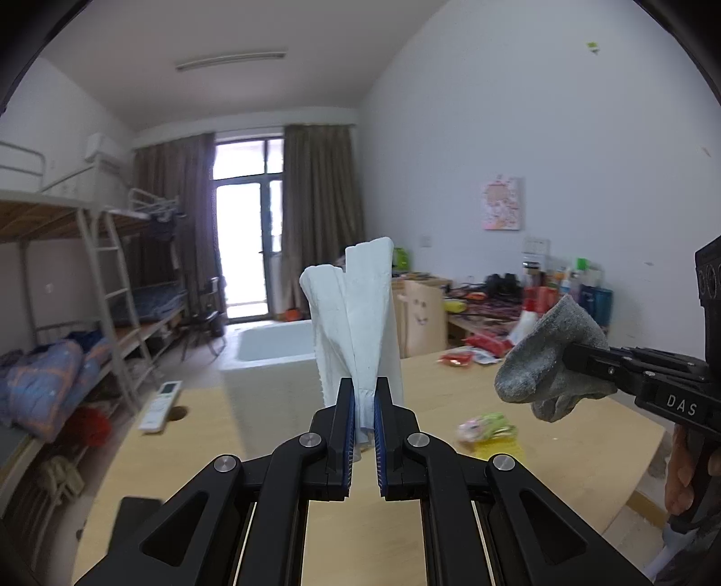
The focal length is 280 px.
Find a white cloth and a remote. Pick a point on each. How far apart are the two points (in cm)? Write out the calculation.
White cloth: at (351, 304), depth ~ 14.2 cm
Remote: at (156, 416), depth ~ 38.5 cm
Gap across the image ~ 42.5 cm
Depth gap = 38.5 - 14.2 = 24.3 cm
Distance = sqrt(gap across the image**2 + depth gap**2) = sqrt(42.5**2 + 24.3**2) = 49.0 cm
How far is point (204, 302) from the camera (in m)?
2.784
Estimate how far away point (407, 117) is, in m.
2.125
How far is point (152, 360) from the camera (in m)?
2.123
